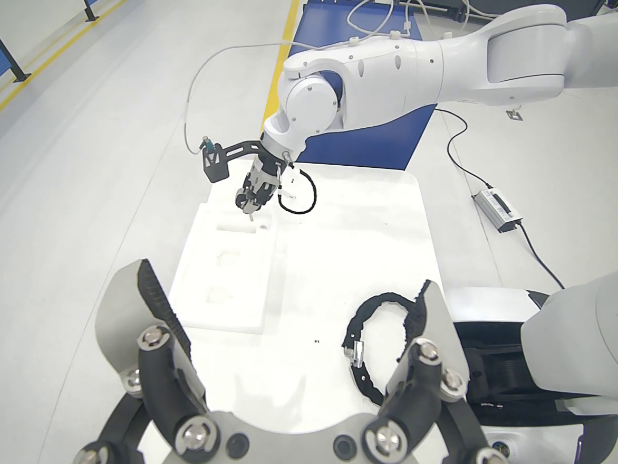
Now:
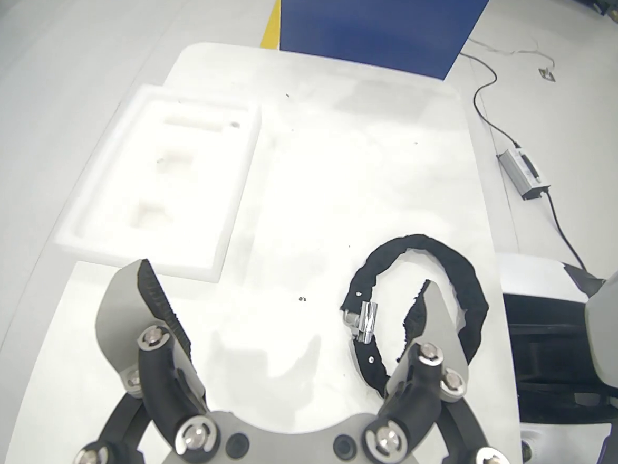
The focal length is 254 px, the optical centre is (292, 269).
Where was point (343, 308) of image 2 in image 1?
[343, 345]
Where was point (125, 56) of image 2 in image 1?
[150, 138]
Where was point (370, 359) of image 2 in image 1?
[363, 378]
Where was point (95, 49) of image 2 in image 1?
[124, 132]
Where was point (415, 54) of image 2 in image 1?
[382, 153]
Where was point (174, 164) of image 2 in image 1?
[227, 258]
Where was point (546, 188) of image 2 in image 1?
[518, 221]
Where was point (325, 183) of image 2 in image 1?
[325, 260]
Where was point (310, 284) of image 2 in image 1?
[322, 330]
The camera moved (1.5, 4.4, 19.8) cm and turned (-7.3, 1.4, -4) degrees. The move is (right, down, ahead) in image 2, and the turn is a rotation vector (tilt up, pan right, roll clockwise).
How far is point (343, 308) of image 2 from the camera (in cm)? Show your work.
Same point in image 1: (343, 345)
Lens distortion: small
Corrected for the turn = (343, 345) rotated by (7.3, -1.4, 4) degrees = (331, 314)
Parallax in x = 331 - 343 = -12 px
Pixels from centre = 331 - 292 = 39 px
Depth = (focal length * move right - pixels from centre * move ahead) / parallax = (254 * 1.5 - 39 * 19.8) / (-12) = (381 - 772.2) / (-12) = -391.2 / (-12) = 32.6 cm
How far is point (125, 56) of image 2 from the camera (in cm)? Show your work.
Same point in image 1: (150, 138)
Lens distortion: too large to triangulate
Depth by eye ≈ 137.6 cm
